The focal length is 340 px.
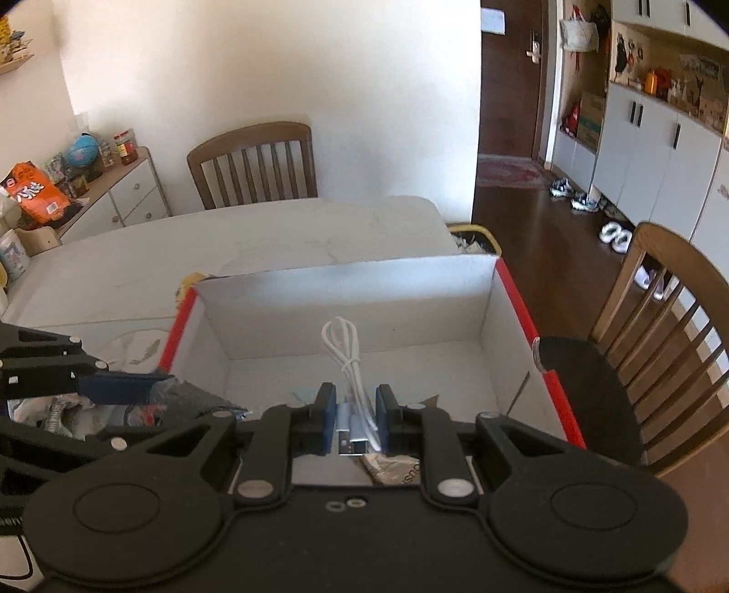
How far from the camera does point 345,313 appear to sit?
1.035 ft

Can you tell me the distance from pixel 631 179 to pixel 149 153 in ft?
8.36

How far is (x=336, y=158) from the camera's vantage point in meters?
1.17

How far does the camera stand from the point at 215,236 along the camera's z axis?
1.814ft

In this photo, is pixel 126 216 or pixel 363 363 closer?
pixel 363 363

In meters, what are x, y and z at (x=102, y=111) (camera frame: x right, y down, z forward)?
(-1.051, -0.823, 0.912)

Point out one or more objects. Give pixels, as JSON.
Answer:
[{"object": "silver plugs", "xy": [353, 440]}, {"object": "white USB cable", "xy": [349, 361]}]

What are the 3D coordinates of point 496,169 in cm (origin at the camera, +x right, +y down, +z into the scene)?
(111.8, -114.2, 240.1)

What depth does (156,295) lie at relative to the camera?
17.98 inches

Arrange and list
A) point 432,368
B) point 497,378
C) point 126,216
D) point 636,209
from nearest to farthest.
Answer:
point 497,378 < point 432,368 < point 126,216 < point 636,209

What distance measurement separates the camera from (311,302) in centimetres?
30.6

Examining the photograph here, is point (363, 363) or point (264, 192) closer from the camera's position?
point (363, 363)

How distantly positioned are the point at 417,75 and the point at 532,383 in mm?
1117

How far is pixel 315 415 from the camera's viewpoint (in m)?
0.10

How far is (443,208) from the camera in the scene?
130.9 cm

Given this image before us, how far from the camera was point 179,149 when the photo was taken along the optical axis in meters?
1.10

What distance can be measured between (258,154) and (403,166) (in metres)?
0.54

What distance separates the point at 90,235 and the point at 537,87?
10.327 ft
